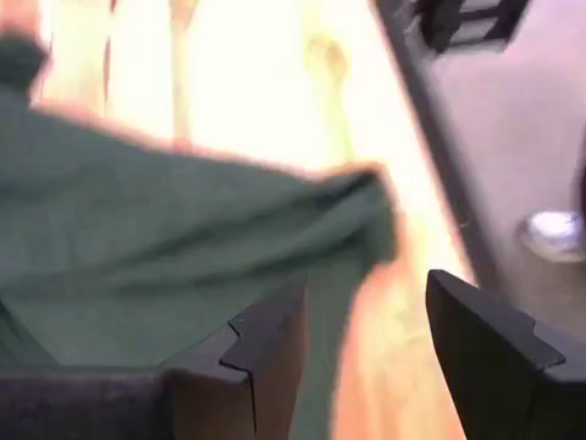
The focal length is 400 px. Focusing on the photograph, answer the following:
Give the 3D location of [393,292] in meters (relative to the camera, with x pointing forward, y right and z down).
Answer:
(0.188, 0.049, 0.035)

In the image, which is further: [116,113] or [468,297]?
[116,113]

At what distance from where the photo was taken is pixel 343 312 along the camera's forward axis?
187mm

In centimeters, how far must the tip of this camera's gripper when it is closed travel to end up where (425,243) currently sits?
10.1

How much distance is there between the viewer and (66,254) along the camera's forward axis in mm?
214

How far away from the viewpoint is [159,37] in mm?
287

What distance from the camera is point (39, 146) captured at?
232mm

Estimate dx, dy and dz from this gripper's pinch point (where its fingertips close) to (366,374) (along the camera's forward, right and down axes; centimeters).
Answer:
(6.6, 1.1, 4.9)

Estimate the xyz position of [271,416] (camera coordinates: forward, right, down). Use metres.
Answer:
(0.070, -0.004, 0.035)

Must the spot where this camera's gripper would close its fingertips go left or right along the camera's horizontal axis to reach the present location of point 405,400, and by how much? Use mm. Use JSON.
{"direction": "right", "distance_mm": 27}

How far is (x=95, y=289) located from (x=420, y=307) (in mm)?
161

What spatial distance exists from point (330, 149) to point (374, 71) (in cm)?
6.8

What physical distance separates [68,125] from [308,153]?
136 millimetres

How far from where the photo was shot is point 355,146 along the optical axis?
0.751ft

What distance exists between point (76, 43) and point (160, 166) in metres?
0.136

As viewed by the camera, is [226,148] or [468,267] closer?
[468,267]

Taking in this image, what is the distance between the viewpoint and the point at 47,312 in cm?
20.6

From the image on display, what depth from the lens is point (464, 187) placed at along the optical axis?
20.8cm

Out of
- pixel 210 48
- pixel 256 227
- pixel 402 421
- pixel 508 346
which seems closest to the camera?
pixel 508 346

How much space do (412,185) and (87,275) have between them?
0.574 feet

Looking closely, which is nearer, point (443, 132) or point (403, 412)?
point (403, 412)

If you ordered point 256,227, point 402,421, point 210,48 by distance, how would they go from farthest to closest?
point 210,48, point 256,227, point 402,421

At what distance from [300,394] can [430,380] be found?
0.058 meters

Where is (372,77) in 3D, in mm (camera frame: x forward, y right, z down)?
(251, 52, -92)

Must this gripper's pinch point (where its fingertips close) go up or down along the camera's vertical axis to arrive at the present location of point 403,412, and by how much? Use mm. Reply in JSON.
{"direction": "down", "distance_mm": 63}

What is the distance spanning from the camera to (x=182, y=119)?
0.252 meters

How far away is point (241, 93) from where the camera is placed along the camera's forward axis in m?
0.256
